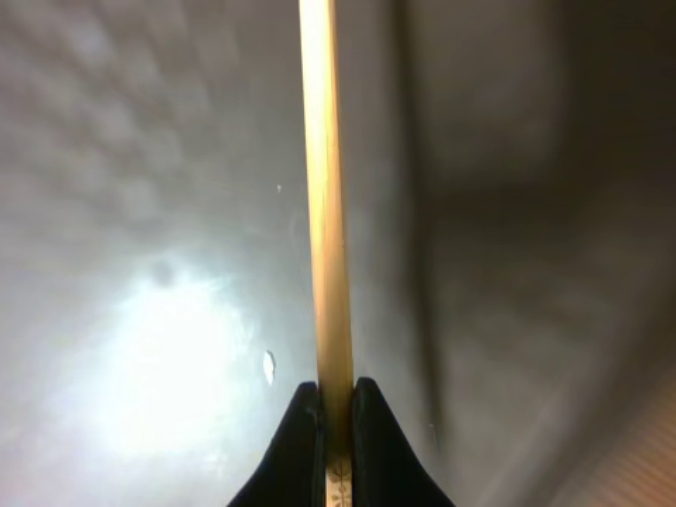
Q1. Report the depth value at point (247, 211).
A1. Its depth is about 14.0 centimetres.

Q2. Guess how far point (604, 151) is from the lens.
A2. About 13.3 centimetres.

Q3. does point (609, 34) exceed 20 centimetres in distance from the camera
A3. no

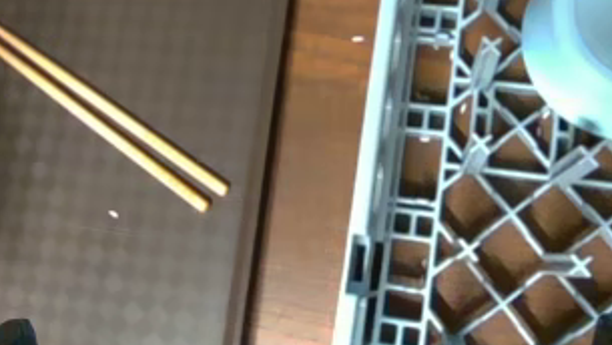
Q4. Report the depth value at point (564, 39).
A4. Its depth is about 32.6 centimetres.

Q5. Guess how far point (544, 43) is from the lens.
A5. About 34.1 centimetres.

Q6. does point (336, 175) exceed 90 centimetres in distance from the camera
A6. no

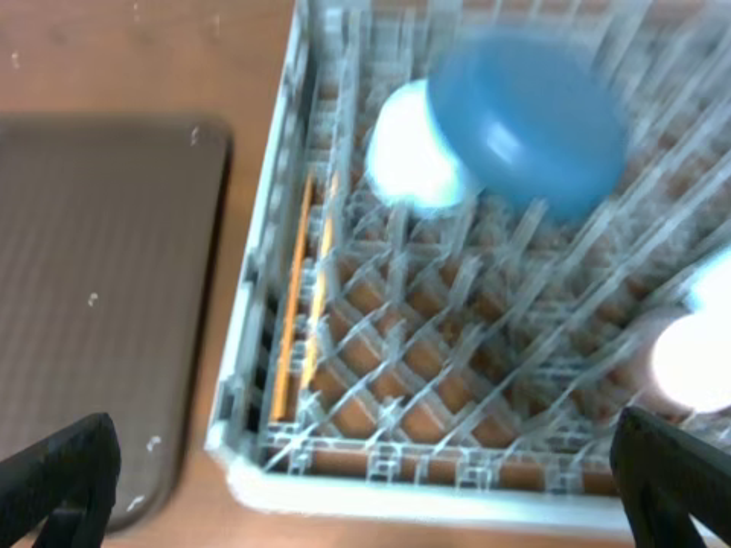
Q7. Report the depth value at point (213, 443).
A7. Its depth is about 30.3 centimetres.

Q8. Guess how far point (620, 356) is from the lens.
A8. About 40.0 centimetres.

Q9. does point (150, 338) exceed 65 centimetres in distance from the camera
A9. no

